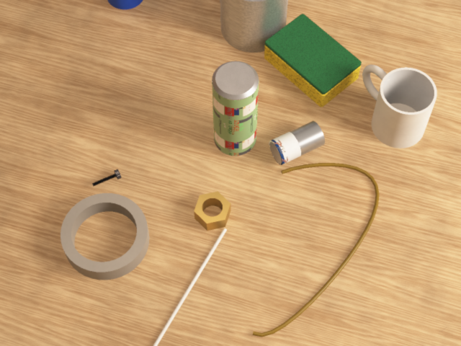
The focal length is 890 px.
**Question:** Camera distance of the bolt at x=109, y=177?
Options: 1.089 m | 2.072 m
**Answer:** 1.089 m

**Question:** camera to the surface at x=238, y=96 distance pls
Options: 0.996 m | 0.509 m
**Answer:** 0.996 m

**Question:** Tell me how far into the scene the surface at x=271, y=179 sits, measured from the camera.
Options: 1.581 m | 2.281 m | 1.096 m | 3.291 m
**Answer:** 1.096 m

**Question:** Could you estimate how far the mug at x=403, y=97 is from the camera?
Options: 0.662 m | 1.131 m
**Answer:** 1.131 m

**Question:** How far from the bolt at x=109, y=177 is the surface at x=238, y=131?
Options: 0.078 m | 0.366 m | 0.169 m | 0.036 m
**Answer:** 0.169 m

